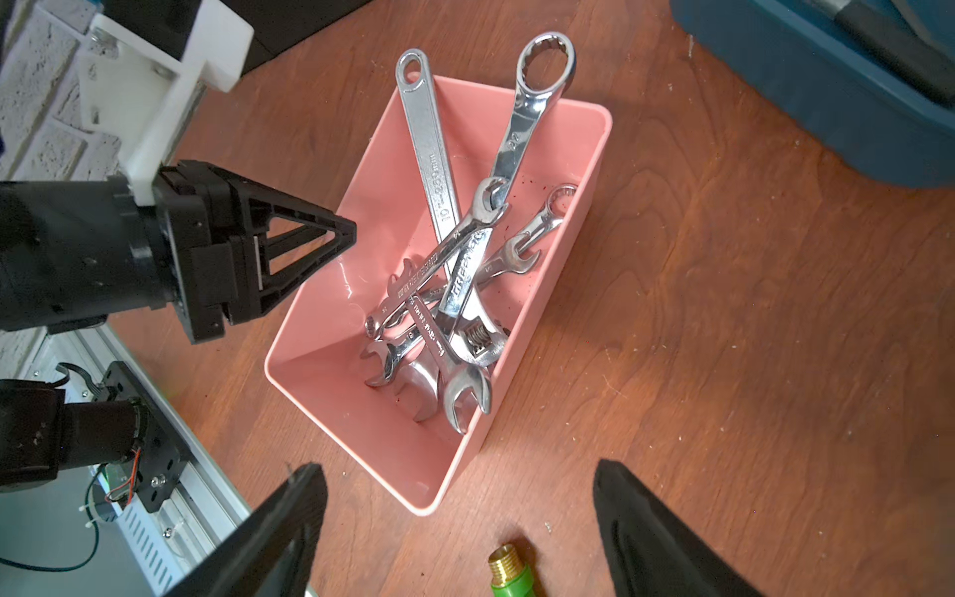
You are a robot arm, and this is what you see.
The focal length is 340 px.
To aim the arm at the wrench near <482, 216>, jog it 0.009 metres to the right and 0.034 metres up.
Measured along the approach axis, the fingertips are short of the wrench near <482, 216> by 0.148 metres.
